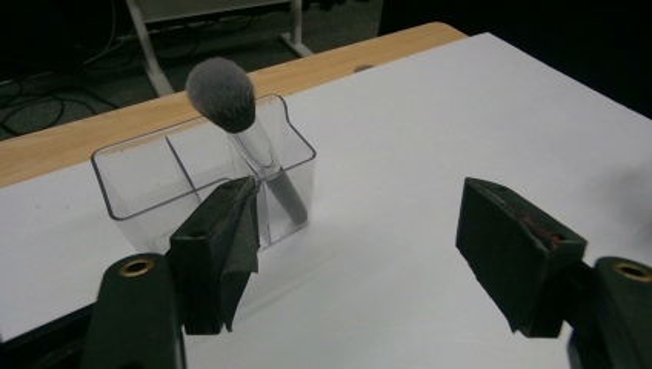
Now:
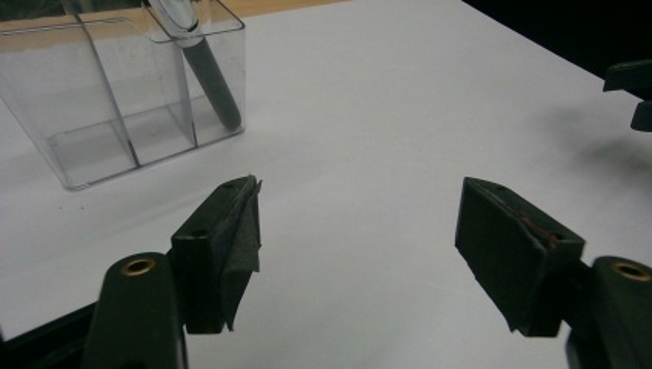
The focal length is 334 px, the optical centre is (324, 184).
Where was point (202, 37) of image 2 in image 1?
[280, 172]
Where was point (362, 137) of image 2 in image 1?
[417, 222]
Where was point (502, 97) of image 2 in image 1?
[555, 162]
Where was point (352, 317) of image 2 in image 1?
out of view
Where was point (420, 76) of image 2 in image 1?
[470, 143]
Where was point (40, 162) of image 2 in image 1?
hidden
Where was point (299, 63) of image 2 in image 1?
[353, 140]
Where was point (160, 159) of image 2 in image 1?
hidden
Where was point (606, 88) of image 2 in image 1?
out of view
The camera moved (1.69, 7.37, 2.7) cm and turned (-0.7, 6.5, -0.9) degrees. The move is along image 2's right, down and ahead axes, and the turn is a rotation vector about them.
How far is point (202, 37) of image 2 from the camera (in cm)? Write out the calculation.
Same point in image 1: (280, 172)
Lens distortion: small
Without the rotation = (280, 172) rotated by (0.7, -6.5, 0.9) degrees = (241, 167)
Parallax in y = 167 - 37 = 130 px
Pixels from centre = 167 - 184 = -17 px
Depth = (focal length * move down - pixels from centre * move ahead) / parallax = (334 * 7.37 - (-17) * 2.7) / 130 = (2461.58 - (-45.9)) / 130 = 2507.48 / 130 = 19.3 cm
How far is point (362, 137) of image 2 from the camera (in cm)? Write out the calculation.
Same point in image 1: (417, 222)
Lens distortion: small
Without the rotation = (417, 222) rotated by (0.7, -6.5, 0.9) degrees = (377, 218)
Parallax in y = 218 - 137 = 81 px
Pixels from centre = 218 - 184 = 34 px
Depth = (focal length * move down - pixels from centre * move ahead) / parallax = (334 * 7.37 - 34 * 2.7) / 81 = (2461.58 - 91.8) / 81 = 2369.78 / 81 = 29.3 cm
